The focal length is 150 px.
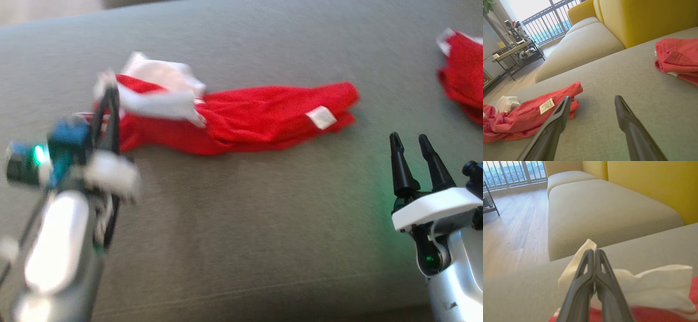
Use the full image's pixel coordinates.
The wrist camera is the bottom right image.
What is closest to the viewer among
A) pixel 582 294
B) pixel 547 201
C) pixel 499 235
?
pixel 582 294

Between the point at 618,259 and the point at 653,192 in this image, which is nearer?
the point at 618,259

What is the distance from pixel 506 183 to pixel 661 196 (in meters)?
3.645

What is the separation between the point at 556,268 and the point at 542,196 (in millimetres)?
2677

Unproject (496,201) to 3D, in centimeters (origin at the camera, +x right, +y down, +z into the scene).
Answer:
(-175.8, -74.3, 286.6)

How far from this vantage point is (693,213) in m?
0.631

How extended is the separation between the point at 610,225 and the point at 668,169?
42.1cm

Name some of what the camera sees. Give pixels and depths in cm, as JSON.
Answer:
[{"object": "wood floor", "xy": [486, 230], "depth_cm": 166.4}]

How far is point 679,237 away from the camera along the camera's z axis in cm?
39.5

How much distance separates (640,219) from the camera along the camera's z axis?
60.7cm

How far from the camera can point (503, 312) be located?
0.887 ft

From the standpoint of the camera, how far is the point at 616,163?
1.264 metres

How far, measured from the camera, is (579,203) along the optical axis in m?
0.831

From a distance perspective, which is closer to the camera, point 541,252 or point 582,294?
point 582,294

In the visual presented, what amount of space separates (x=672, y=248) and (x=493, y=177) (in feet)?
13.278

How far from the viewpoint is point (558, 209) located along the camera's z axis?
833mm

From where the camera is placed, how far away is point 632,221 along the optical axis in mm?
599

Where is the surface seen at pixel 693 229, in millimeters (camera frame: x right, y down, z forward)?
(292, -35, 427)
